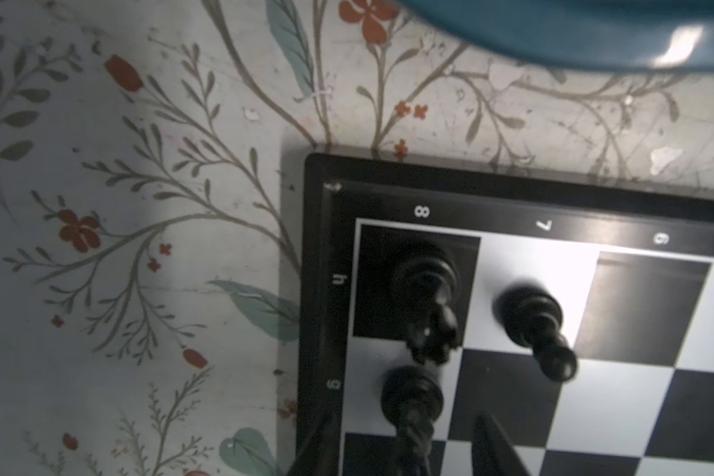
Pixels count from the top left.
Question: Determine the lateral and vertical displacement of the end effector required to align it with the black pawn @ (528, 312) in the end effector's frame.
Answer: 3.4 centimetres right / 2.4 centimetres up

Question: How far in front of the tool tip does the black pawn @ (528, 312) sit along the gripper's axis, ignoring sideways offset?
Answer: 1.6 centimetres

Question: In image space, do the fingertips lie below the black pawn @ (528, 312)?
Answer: yes

